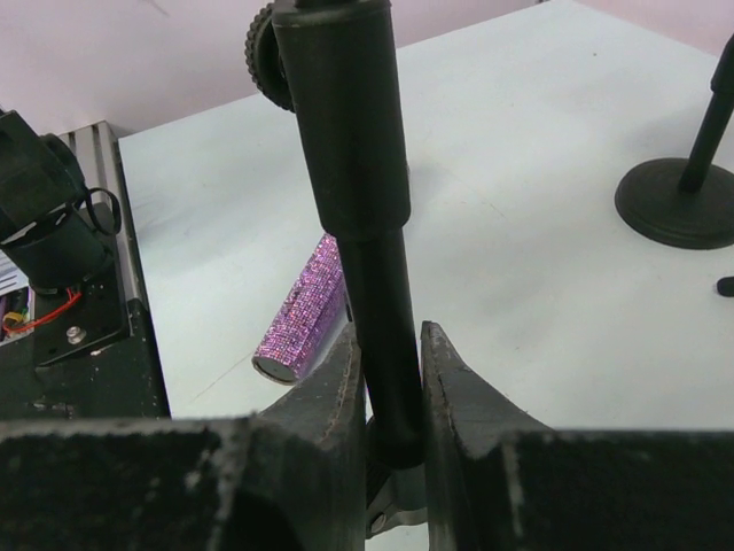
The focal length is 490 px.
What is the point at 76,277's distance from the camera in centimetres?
43.1

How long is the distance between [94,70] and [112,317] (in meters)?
0.40

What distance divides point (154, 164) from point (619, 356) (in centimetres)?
53.0

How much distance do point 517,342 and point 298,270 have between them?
195mm

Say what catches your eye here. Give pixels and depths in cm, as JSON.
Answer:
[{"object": "round-based stand", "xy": [688, 198], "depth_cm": 39.8}, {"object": "clip", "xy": [351, 138], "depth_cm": 8.3}]

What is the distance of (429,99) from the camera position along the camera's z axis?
1.982 feet

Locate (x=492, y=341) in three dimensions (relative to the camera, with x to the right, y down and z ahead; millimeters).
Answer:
(91, 48, 351)

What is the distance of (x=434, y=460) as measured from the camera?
0.08m

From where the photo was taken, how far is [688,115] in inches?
19.87

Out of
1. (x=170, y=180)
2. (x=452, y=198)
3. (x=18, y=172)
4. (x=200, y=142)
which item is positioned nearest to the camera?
(x=18, y=172)

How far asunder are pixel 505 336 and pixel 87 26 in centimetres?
61.3

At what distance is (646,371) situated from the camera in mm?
316

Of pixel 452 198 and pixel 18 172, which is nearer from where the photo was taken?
pixel 18 172

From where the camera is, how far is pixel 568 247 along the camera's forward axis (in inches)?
15.84

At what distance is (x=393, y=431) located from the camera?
120 mm

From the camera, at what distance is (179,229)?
19.62 inches

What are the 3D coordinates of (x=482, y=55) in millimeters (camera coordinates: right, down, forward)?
(159, -301, 667)

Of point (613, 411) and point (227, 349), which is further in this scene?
point (227, 349)
